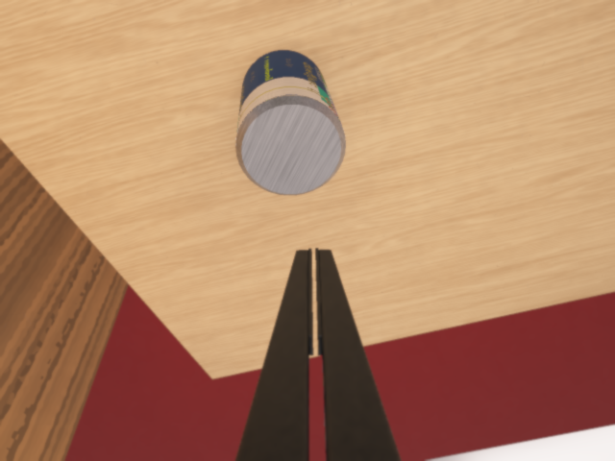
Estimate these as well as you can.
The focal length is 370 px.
the can near (288, 125) distance from point (164, 198)	8.3 in
camera range to point (164, 198)	15.2 in
the can near (288, 125) camera range	9.0 in
lens-to-point (186, 272) distance	18.1 in
nearer item, point (40, 176) vs point (181, 285)	point (40, 176)
